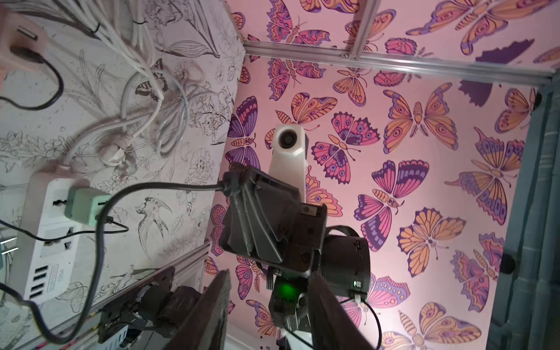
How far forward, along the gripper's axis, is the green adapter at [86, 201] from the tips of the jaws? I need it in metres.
~0.148 metres
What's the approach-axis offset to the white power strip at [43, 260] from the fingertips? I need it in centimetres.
~11.3 centimetres
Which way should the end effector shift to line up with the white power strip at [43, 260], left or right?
left
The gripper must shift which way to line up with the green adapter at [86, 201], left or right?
left
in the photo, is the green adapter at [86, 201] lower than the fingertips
no
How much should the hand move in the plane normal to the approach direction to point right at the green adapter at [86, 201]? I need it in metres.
left: 0.238 metres, then down: 0.059 metres
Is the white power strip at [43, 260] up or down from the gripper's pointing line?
down
